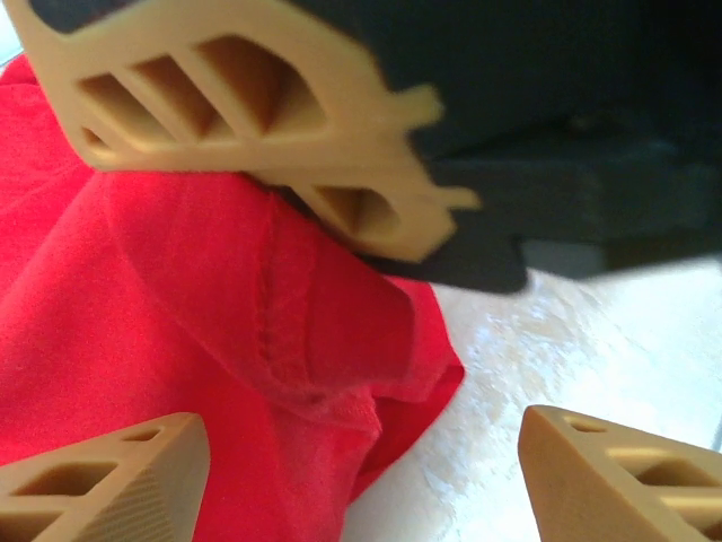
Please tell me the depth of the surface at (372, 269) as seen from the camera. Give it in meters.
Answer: 0.065 m, roughly.
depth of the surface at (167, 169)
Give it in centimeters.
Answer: Looks like 6.0 cm.
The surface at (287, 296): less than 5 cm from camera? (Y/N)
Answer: N
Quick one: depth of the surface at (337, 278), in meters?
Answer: Depth: 0.065 m.
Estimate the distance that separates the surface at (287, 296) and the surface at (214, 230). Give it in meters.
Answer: Roughly 0.014 m.
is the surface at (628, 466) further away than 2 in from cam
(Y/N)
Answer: Y
